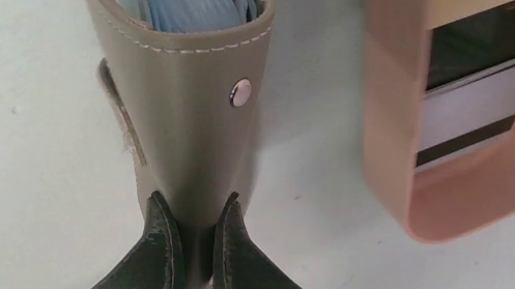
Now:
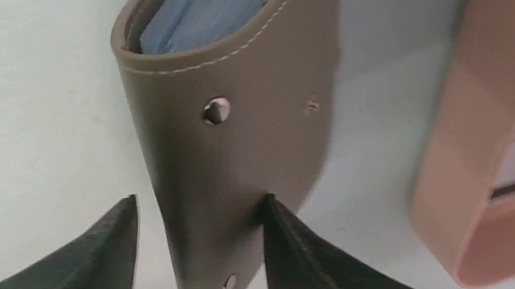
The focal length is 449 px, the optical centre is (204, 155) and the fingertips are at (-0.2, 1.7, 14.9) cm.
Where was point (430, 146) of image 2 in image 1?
[365, 109]
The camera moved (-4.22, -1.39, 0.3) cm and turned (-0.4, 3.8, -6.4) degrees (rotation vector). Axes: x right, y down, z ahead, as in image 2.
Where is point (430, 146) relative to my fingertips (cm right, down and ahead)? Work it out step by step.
Match in image 1: (365, 109)
Lens distortion: small
With the camera's turn undone = (365, 109) rotated by (0.4, -3.8, 6.4) degrees = (336, 123)
Shift in x = 336 - 430 = -94 px
Pixels from centre = 336 - 204 = 132 px
Depth = (focal length × move right - pixels from centre × move ahead) / shift = (449 × (-4.22) - 132 × 0.3) / (-94) = (-1894.78 - 39.6) / (-94) = -1934.38 / (-94) = 20.6 cm
Right of the camera = (x - centre x) × depth / focal length = (430 - 204) × 20.6 / 449 = 10.4 cm
Down from the camera = (y - centre y) × depth / focal length = (146 - 155) × 20.6 / 449 = -0.4 cm
From the fingertips = (right, down, depth) - fingertips = (10.4, -0.4, 20.6) - (-0.2, 1.7, 14.9) = (10.6, -2.1, 5.7) cm
Between the fingers? no
